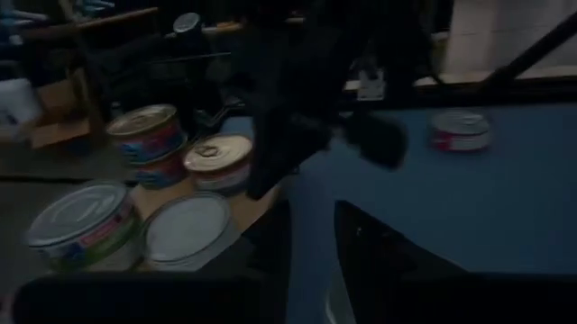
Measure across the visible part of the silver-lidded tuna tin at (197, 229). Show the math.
Actual span ≈ 7.5 cm
Edge pixels: (145, 251), (231, 216)
Apparent span = √((231 − 145)² + (251 − 216)²) = 93 px
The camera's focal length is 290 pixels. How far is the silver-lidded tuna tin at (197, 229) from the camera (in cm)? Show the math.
Depth = focal length × actual span ÷ apparent span = 290 × 7.5 ÷ 93 = 23.4 cm
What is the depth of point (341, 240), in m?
0.095
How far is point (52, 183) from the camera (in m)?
2.154
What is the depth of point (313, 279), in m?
0.279
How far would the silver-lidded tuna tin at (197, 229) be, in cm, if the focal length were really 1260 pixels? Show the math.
Depth = focal length × actual span ÷ apparent span = 1260 × 7.5 ÷ 93 = 101.6 cm
